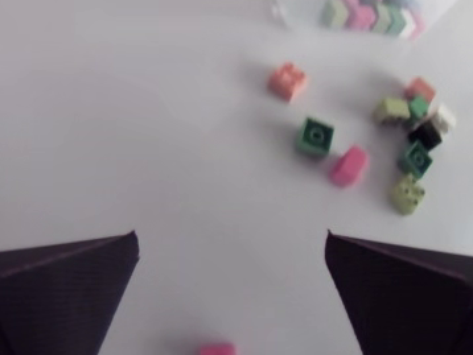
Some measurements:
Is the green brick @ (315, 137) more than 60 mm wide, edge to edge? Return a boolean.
false
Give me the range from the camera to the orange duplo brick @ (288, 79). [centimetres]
The estimated depth of the orange duplo brick @ (288, 79) from the camera is 30.7 cm.
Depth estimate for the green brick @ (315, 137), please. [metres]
The green brick @ (315, 137) lies at roughly 0.292 m from the camera.
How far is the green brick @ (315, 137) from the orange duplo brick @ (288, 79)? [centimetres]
Straight-line distance, the green brick @ (315, 137) to the orange duplo brick @ (288, 79): 6.9 cm.
